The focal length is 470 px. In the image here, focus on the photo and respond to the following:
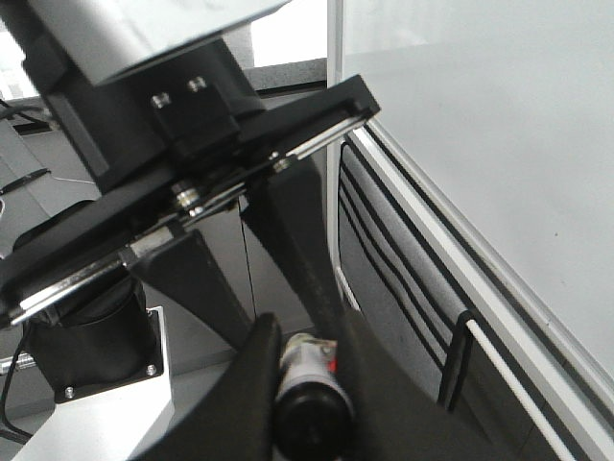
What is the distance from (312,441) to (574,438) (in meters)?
0.372

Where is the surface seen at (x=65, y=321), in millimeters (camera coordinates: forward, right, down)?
(364, -188, 77)

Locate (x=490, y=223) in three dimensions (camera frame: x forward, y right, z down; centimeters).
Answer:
(41.6, 15.9, 0.2)

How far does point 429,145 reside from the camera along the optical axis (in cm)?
50.5

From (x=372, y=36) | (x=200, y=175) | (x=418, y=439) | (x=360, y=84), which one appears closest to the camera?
(x=418, y=439)

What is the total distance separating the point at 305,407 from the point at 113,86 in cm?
11.9

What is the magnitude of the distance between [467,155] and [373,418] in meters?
0.398

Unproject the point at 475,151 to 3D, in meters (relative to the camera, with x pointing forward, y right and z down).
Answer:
(0.420, 0.147, -0.062)

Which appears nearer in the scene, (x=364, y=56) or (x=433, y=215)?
(x=433, y=215)

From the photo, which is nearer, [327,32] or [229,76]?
[229,76]

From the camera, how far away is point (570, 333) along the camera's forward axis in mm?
345

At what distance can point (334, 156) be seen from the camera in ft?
2.882

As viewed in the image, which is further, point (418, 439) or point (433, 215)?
point (433, 215)

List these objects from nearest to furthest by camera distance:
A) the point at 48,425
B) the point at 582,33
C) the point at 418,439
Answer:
the point at 418,439 < the point at 582,33 < the point at 48,425

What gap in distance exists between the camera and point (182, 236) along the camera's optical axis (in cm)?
15.4

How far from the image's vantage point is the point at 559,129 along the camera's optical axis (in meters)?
0.318

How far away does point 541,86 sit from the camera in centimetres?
32.7

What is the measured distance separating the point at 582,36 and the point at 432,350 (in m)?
0.400

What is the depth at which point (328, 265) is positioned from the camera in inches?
7.04

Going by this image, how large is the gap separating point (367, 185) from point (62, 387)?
0.476m

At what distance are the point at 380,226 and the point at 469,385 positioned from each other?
0.246 metres

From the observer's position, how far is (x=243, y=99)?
0.524ft

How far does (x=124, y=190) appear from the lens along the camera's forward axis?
148mm
